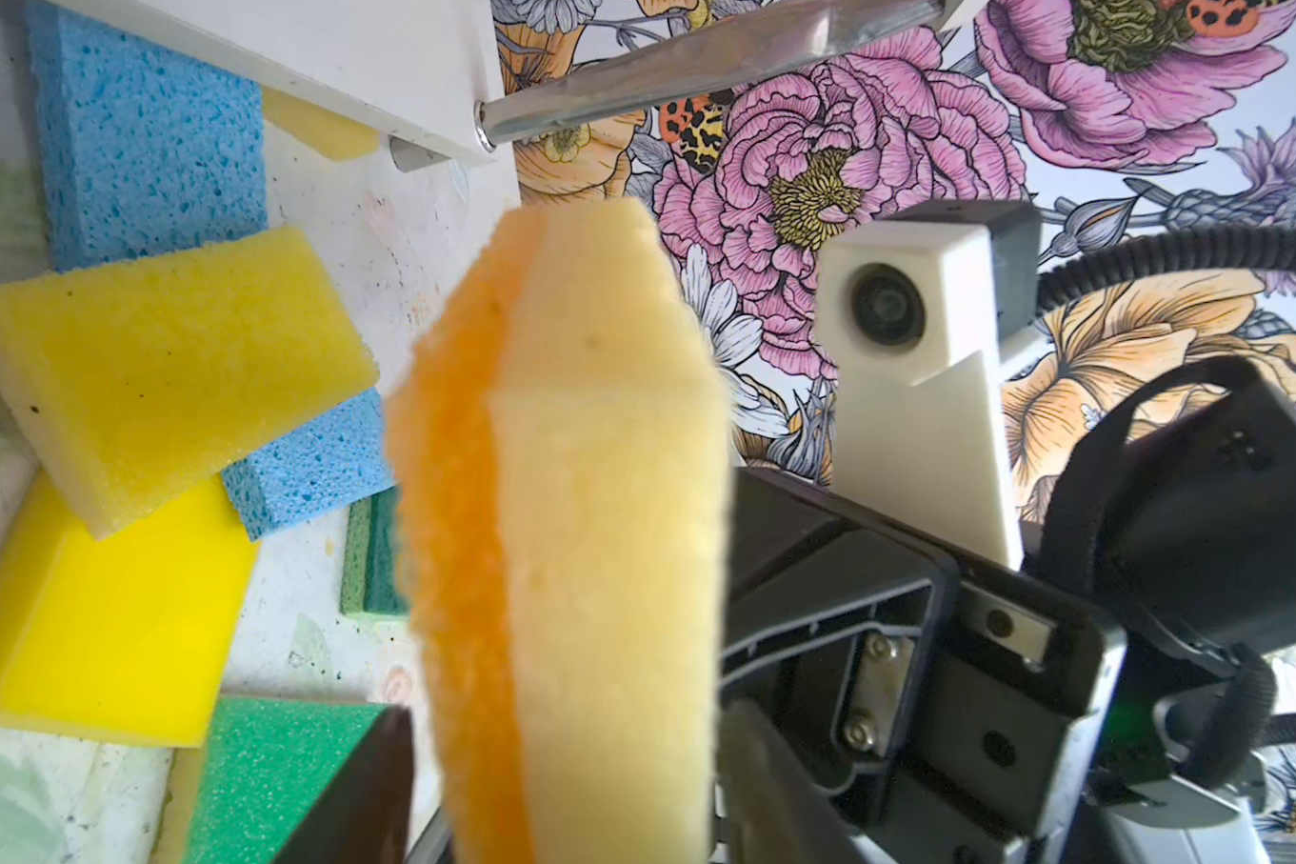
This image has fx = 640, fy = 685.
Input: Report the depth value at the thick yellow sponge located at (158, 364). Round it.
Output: 20 centimeters
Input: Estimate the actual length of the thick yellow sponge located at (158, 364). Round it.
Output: 12 centimeters
